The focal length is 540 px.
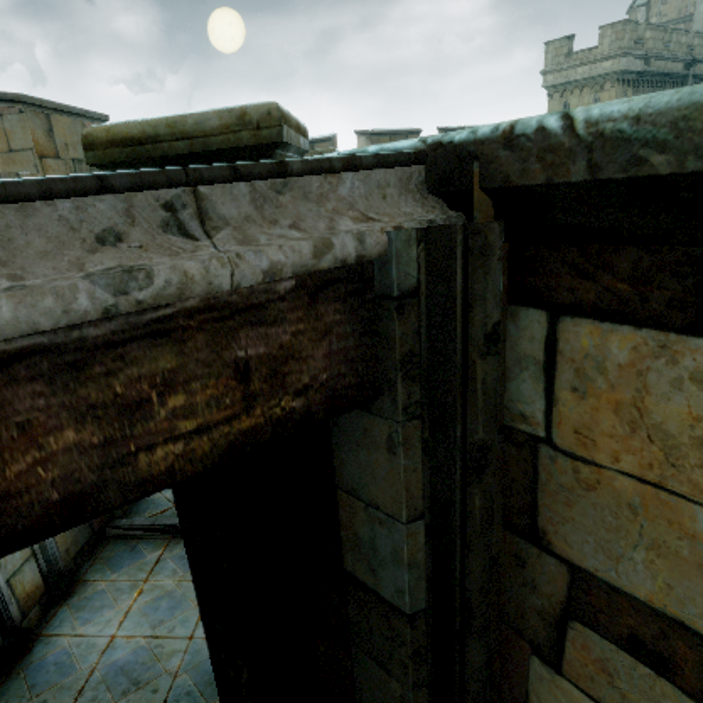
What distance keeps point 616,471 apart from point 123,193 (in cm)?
141

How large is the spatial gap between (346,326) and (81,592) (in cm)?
679

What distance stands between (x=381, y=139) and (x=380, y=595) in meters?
17.5

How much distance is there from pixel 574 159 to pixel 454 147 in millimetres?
359

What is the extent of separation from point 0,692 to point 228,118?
6.04 meters

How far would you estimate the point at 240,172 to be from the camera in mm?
1238

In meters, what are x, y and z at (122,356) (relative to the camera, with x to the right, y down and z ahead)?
(-0.47, 0.01, 1.06)

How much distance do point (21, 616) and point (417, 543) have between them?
6.08 meters

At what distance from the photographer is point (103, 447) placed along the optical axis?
1058mm

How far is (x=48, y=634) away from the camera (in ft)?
18.7

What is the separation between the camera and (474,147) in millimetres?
1524

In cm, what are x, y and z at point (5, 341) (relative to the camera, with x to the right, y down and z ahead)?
(-62, -2, 92)

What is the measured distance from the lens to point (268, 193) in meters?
1.31

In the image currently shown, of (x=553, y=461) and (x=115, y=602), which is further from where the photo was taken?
(x=115, y=602)

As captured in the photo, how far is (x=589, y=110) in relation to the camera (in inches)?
50.8

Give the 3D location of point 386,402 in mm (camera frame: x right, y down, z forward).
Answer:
(97, 155, 1595)

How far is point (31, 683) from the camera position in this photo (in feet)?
16.5

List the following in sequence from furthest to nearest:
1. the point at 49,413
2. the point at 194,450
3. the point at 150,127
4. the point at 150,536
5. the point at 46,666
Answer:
the point at 150,536
the point at 46,666
the point at 150,127
the point at 194,450
the point at 49,413

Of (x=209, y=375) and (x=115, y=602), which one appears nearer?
(x=209, y=375)

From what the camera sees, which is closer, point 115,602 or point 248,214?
point 248,214

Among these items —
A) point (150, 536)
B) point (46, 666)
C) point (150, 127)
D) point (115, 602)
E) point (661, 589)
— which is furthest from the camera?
point (150, 536)

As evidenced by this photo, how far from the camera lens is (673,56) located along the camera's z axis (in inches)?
1255

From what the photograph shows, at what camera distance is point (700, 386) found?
130 cm
